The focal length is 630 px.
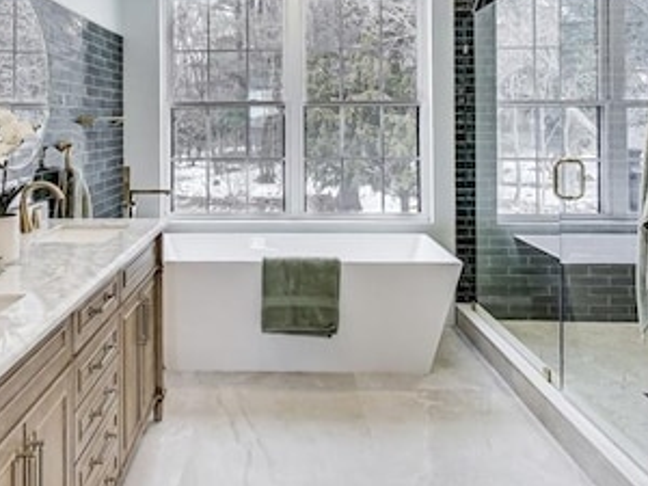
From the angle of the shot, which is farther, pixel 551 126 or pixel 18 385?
pixel 551 126

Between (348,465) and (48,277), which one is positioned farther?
(348,465)

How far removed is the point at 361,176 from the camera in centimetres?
441

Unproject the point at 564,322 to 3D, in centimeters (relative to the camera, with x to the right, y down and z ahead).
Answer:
(114, 36, 327)

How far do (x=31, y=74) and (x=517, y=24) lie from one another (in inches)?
104

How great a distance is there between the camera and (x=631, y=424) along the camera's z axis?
2.63m

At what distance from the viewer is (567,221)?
10.8ft

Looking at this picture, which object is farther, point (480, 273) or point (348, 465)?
point (480, 273)

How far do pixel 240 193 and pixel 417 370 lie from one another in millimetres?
1682

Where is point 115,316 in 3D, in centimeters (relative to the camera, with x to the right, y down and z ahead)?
(-72, 25, 215)

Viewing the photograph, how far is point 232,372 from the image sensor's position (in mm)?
3538

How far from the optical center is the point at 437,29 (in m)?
4.19

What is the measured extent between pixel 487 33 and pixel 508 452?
8.15 ft

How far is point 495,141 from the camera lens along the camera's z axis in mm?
3990

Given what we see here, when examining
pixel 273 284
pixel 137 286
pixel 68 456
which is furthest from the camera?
pixel 273 284

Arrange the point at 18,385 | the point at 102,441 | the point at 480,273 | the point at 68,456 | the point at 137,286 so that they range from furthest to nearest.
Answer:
the point at 480,273
the point at 137,286
the point at 102,441
the point at 68,456
the point at 18,385

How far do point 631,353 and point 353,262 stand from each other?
1.26 m

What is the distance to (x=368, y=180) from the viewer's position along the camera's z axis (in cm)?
441

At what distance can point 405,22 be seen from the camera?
4280mm

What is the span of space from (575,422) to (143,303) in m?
1.83

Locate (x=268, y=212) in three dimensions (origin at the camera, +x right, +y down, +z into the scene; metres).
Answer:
(-0.40, -0.22, 4.39)

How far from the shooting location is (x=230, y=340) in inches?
136

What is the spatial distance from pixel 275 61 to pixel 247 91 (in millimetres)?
288
